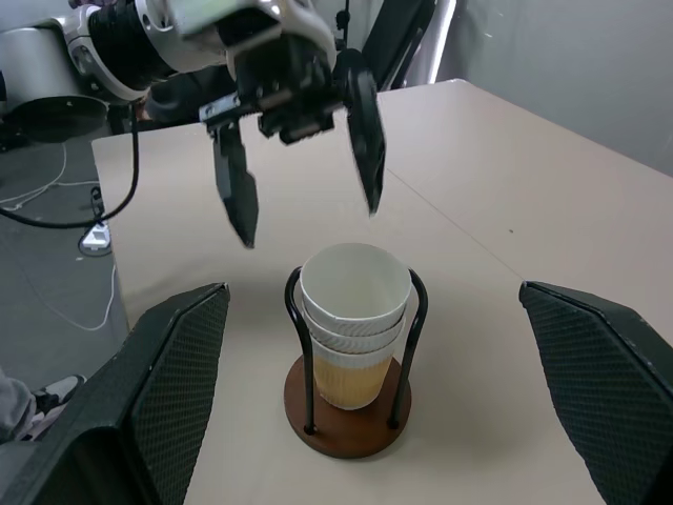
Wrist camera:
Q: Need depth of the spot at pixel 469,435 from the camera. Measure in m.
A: 0.308
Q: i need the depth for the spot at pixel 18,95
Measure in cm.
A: 26.7
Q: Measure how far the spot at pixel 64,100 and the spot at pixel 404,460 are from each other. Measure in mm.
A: 339
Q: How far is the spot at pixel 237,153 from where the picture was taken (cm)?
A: 24.7
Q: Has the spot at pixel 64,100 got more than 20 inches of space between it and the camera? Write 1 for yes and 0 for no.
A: 0
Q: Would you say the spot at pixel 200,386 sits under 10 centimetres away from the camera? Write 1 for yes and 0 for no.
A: 1
